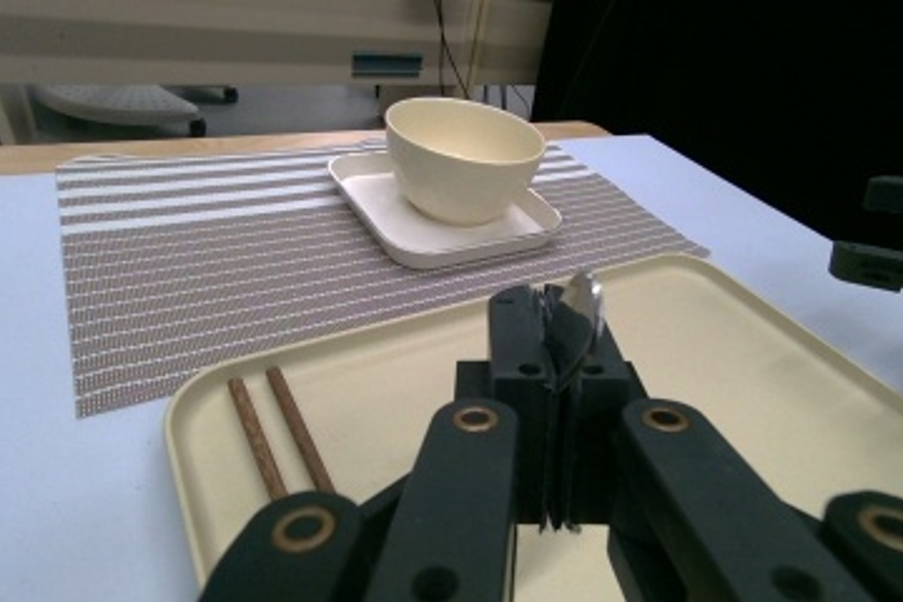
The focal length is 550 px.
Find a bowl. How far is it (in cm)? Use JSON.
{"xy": [435, 156], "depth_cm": 35.6}
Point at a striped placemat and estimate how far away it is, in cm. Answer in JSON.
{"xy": [229, 264], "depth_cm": 33.2}
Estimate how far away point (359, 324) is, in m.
0.31
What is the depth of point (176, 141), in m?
0.49
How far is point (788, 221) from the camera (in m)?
0.56
